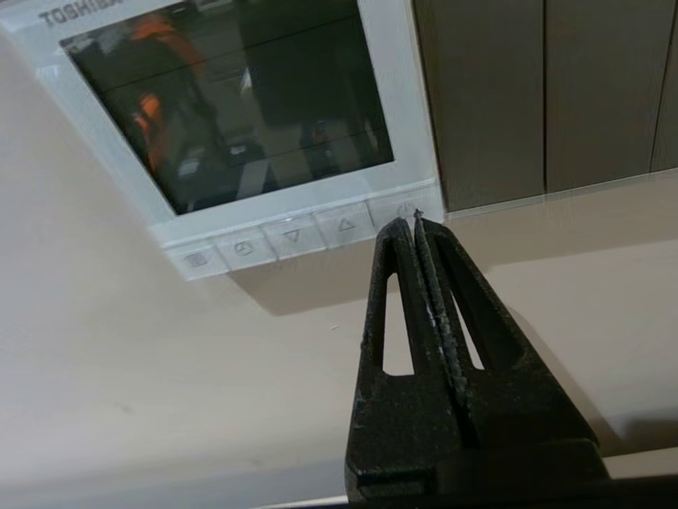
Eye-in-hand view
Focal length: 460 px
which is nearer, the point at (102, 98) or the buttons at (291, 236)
The point at (102, 98) is closer to the camera.
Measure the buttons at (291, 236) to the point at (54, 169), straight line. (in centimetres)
roughly 7.3cm
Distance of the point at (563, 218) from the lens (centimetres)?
Roughly 15.3cm.
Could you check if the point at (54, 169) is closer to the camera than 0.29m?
yes
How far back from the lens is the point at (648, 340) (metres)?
About 0.202m from the camera.
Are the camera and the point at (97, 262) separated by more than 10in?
no
